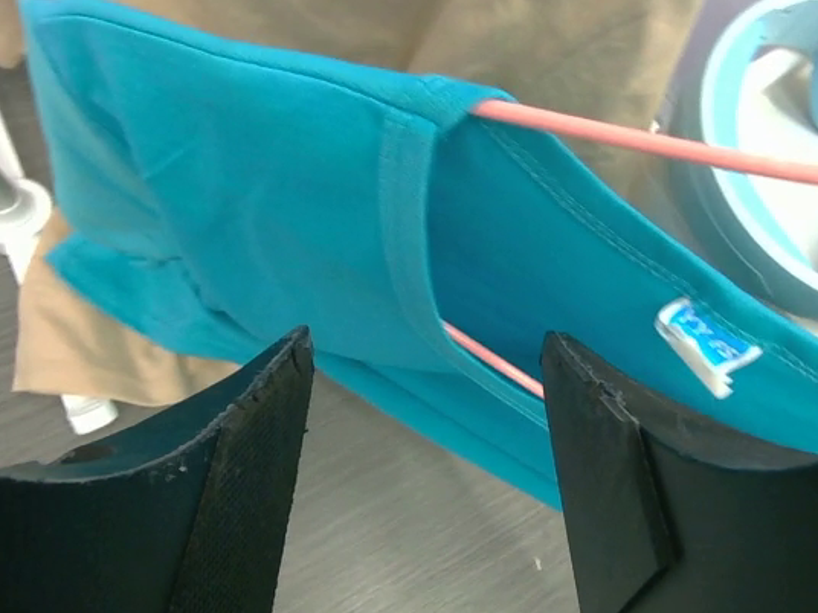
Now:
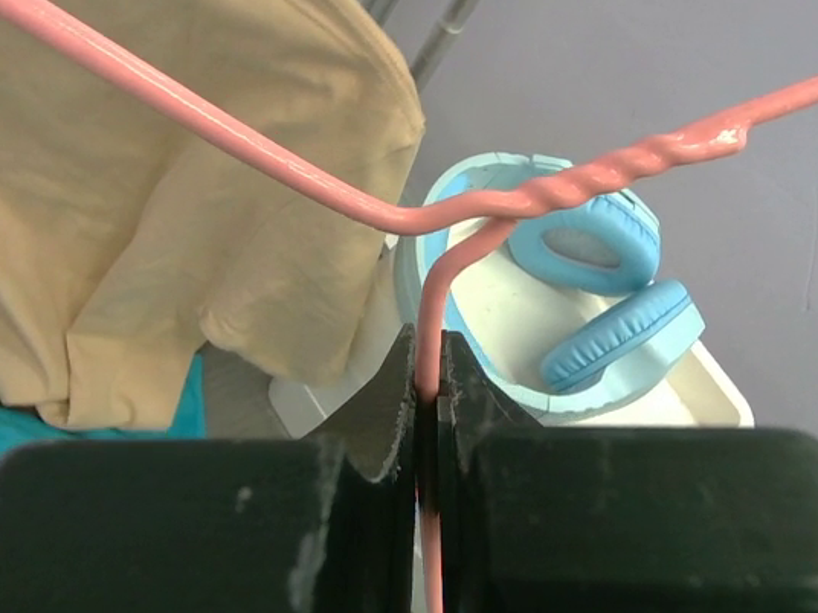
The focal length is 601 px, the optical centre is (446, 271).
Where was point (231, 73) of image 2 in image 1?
out of view
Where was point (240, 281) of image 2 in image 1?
hidden
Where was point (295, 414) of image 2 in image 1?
hidden
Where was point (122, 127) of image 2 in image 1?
[371, 12]
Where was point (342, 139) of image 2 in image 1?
out of view
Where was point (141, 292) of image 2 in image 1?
hidden
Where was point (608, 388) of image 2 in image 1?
out of view
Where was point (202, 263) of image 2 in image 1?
hidden
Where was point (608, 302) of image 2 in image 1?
out of view
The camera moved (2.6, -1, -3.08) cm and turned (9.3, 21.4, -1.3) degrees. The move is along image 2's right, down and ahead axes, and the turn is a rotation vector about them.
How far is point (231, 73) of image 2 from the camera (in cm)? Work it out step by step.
In image 1: out of view, so can't triangulate
Estimated depth ≈ 29.0 cm
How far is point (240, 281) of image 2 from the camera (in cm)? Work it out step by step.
In image 1: hidden, so can't triangulate
Estimated depth ≈ 38.5 cm
